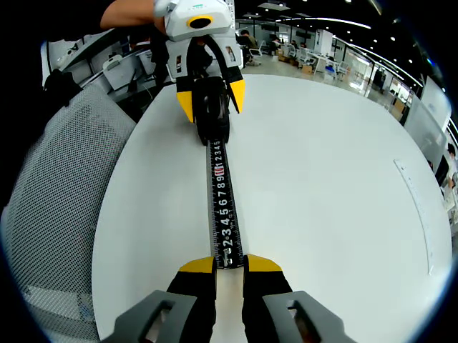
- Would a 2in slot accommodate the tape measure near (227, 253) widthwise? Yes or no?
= yes
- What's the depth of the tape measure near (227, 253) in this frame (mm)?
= 117
